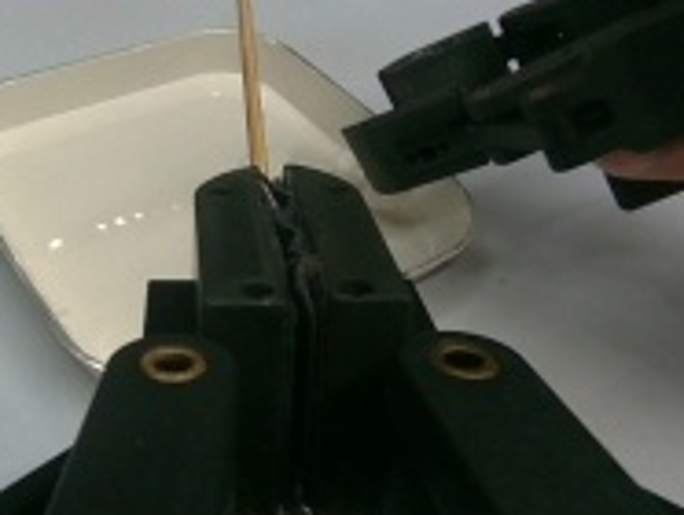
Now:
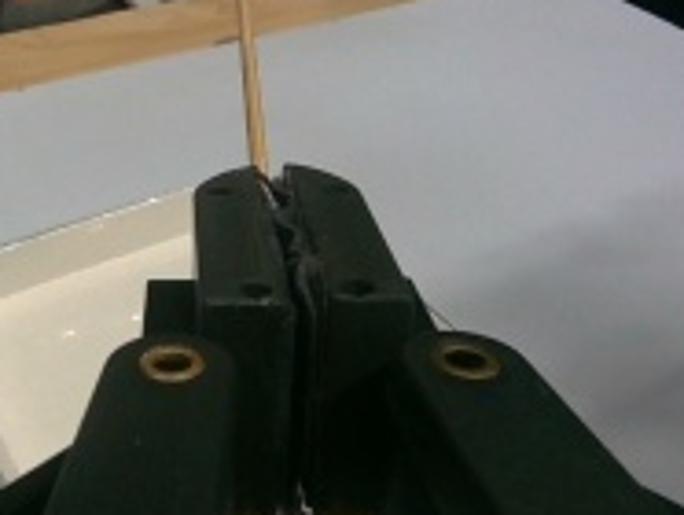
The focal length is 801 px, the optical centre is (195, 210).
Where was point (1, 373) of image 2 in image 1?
[8, 190]
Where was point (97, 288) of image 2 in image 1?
[93, 124]
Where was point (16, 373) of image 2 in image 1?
[21, 190]
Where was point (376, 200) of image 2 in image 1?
[352, 57]
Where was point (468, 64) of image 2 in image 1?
out of view
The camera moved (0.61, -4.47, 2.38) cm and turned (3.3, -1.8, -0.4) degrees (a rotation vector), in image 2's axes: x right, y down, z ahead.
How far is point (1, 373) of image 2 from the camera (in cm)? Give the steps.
In image 1: (8, 190)
Lens distortion: small
Corrected for the turn = (8, 190) rotated by (-3.3, 1.8, 0.4) degrees = (34, 235)
Shift in y = 235 - 373 = -138 px
Pixels from centre = 235 - 210 = 25 px
Depth = (focal length × move down - pixels from centre × move ahead) / shift = (801 × (-4.47) - 25 × 2.38) / (-138) = (-3580.47 - 59.5) / (-138) = -3639.97 / (-138) = 26.4 cm
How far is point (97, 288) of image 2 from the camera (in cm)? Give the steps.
In image 1: (93, 124)
Lens distortion: small
Corrected for the turn = (93, 124) rotated by (-3.3, 1.8, 0.4) degrees = (119, 170)
Shift in y = 170 - 288 = -118 px
Pixels from centre = 170 - 210 = -40 px
Depth = (focal length × move down - pixels from centre × move ahead) / shift = (801 × (-4.47) - (-40) × 2.38) / (-118) = (-3580.47 - (-95.2)) / (-118) = -3485.27 / (-118) = 29.5 cm
